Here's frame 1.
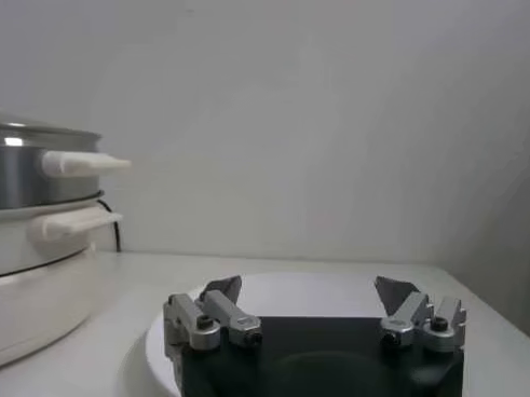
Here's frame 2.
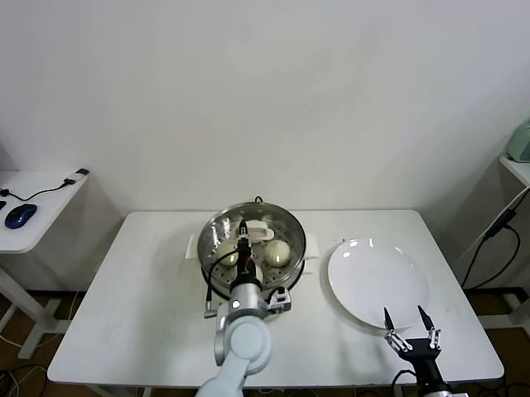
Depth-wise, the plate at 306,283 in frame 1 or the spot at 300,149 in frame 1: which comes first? The plate at 306,283 in frame 1
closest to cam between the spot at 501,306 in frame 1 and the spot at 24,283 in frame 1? The spot at 24,283 in frame 1
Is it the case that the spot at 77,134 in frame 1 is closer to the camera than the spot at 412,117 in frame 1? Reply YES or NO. YES
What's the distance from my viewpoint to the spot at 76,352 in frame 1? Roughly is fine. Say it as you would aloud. Thirty-six centimetres
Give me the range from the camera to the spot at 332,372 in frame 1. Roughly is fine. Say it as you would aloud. Twelve centimetres
